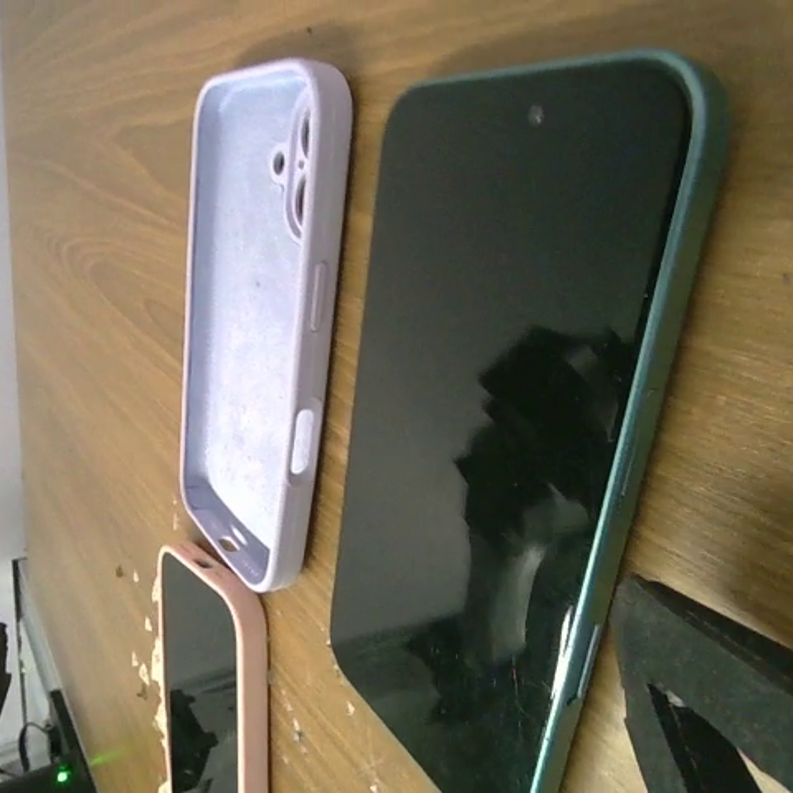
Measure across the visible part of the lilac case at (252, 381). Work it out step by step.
True size ≈ 15.0 cm
Opposite edges: (238, 574), (277, 61)
Size in pixels = sqrt((277 - 238)^2 + (574 - 61)^2) = 514 px
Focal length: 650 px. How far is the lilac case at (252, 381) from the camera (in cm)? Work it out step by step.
Depth = focal length * true size / size in pixels = 650 * 15.0 / 514 = 19.0 cm
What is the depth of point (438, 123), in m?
0.123
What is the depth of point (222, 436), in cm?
23.1
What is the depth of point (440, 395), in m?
0.131
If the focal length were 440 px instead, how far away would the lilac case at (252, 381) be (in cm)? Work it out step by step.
Depth = focal length * true size / size in pixels = 440 * 15.0 / 514 = 12.8 cm
